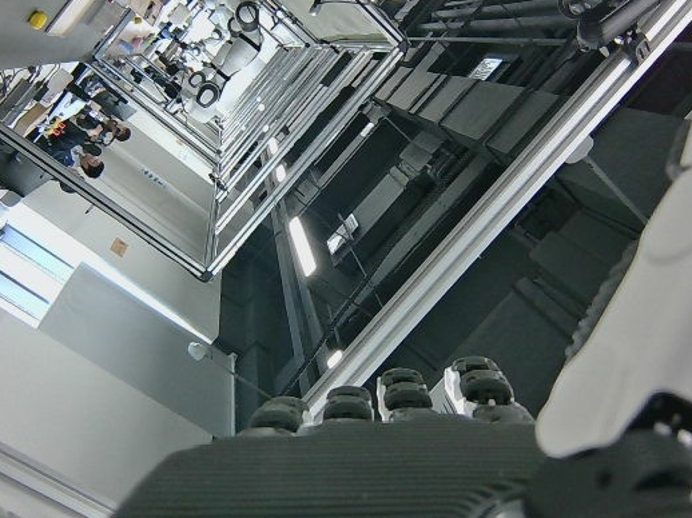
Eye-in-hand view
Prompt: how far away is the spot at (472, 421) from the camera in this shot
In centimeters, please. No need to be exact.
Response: 12 centimeters

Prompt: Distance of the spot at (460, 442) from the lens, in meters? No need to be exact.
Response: 0.11 meters

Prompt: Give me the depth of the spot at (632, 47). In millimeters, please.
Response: 615 millimeters

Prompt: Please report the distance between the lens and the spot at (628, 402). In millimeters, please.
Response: 87 millimeters

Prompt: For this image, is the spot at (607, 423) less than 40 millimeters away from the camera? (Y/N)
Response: N

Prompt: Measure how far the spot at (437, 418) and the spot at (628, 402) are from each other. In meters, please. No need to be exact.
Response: 0.04 meters

